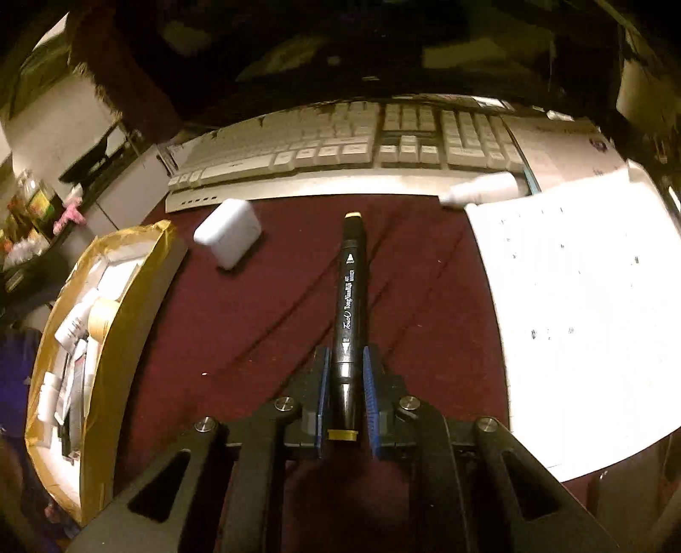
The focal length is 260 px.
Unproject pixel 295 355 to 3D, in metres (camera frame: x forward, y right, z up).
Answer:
(0.142, -0.026, -0.038)

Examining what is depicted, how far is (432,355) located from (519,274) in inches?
2.92

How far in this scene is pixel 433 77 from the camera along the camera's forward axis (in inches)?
8.77

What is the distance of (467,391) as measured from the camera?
11.0 cm

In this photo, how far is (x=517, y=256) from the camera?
0.451ft

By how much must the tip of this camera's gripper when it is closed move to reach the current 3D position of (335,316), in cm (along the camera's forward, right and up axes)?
(1.1, -0.5, 2.1)

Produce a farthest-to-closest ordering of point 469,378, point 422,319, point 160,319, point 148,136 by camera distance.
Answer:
point 148,136 → point 160,319 → point 422,319 → point 469,378

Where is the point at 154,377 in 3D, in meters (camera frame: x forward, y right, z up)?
(0.150, -0.140, -0.067)

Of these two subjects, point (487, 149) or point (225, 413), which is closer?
point (225, 413)

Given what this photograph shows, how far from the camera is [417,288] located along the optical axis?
150mm

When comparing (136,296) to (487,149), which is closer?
(136,296)

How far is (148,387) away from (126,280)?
0.505 feet

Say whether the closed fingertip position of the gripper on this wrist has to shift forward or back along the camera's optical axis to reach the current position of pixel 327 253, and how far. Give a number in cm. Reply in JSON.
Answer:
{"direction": "forward", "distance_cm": 5.2}

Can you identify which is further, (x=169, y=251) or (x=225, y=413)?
(x=169, y=251)

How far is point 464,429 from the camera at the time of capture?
0.067m

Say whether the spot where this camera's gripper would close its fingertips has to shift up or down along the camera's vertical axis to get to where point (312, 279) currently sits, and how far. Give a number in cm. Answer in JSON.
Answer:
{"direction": "up", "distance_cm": 4.1}

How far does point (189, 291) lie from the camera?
0.192 metres

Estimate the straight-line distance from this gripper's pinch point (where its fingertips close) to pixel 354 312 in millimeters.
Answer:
24

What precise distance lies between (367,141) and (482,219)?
0.425 feet

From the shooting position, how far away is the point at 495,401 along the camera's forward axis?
0.103m

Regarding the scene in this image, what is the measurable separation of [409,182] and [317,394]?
0.612ft

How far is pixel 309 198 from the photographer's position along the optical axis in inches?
8.85

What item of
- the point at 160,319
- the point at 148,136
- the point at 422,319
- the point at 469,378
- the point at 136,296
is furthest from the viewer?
the point at 148,136

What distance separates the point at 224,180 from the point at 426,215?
0.726 ft

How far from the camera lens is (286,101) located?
28.5 cm

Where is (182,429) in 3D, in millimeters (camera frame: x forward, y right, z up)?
(125, -101, -90)

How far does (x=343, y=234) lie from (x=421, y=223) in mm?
58
